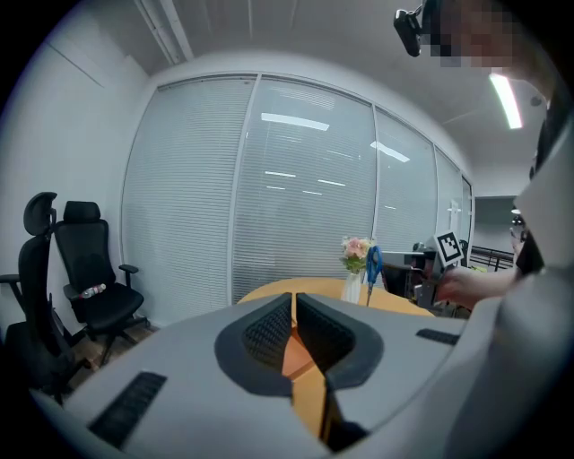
Q1. Find the distance between the scissors at pixel [374, 266] and the camera.
A1. The distance from the camera to the scissors at pixel [374, 266] is 25.9 centimeters.

Q2. Determine the additional camera distance of the point at [405, 240] over the point at [204, 301].
A2. How much farther the point at [405, 240] is than the point at [204, 301] from the camera: 20.8 centimeters.

Q3. Which is nearer to us in this shot, the point at [368, 241] or the point at [167, 242]?
A3. Of the two, the point at [368, 241] and the point at [167, 242], the one nearest the camera is the point at [368, 241].

Q4. In this picture, how far from the camera is the point at [267, 147]?
A4. The z-distance from the camera to the point at [267, 147] is 87.1 centimeters.

Q5. Could you work out the distance between the point at [167, 242] and the scissors at pixel [374, 266]?
A5. The point at [167, 242] and the scissors at pixel [374, 266] sit about 123.4 centimeters from each other.

